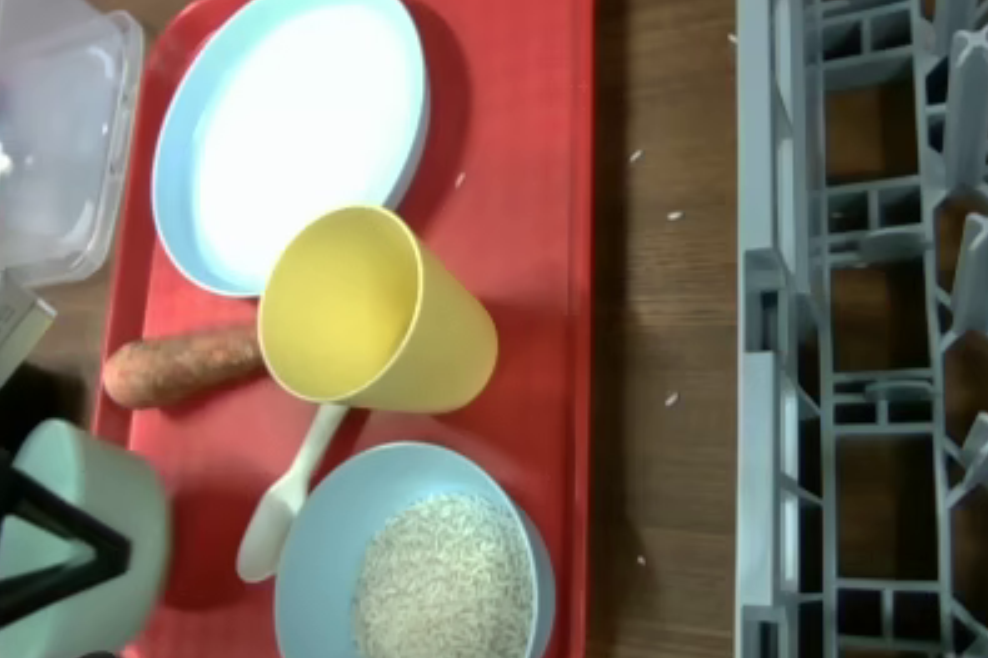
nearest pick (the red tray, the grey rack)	The grey rack.
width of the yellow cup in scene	9 cm.
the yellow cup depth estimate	35 cm.
